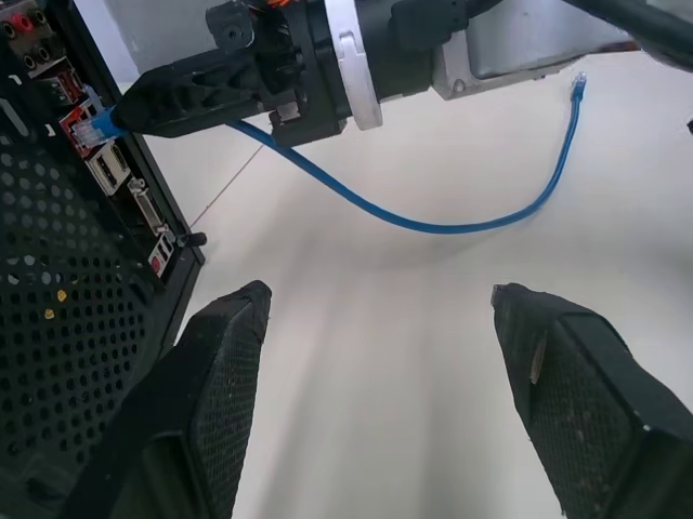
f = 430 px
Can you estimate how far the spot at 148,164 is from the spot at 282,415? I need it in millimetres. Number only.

164

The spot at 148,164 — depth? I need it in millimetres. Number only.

253

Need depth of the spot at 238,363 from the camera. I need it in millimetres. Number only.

79

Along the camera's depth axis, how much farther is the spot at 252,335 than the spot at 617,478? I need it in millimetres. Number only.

29

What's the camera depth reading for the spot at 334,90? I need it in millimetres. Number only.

162

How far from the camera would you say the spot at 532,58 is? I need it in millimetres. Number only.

149

